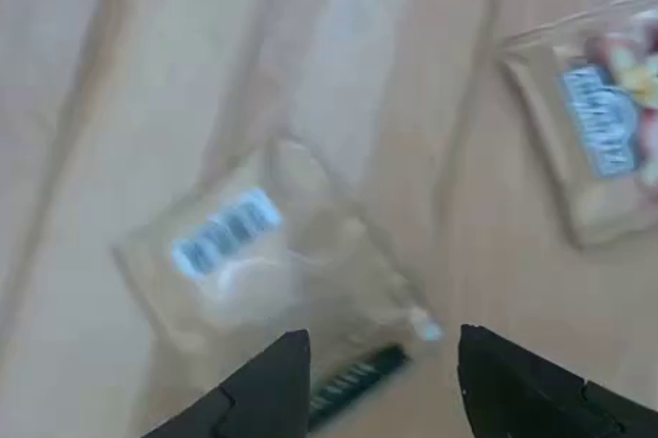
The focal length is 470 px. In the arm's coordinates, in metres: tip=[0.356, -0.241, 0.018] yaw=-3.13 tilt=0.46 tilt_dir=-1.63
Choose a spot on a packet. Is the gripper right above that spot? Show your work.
Packet: at (257, 262)
Going straight down, the gripper lands at: (370, 334)
Offset right in the image ≈ -0.033 m
Offset up in the image ≈ 0.020 m
Image right, in the arm's axes = (cos(yaw), sin(yaw)) = (cos(-3.13), sin(-3.13)) = (-1.000, -0.012)
Image up, in the arm's axes = (-sin(yaw), cos(yaw)) = (0.012, -1.000)
Move = offset right × image right + offset up × image up = -0.033 × (-1.000, -0.012) + 0.020 × (0.012, -1.000) = (0.033, -0.020) m
Target = tip + move = (0.356, -0.241) + (0.033, -0.020) = (0.389, -0.261) m
Distance to move = √(0.033² + (-0.020)²) = 0.039 m
Lined up (within 0.02 m)? 0.039 ≥ 0.02, so no
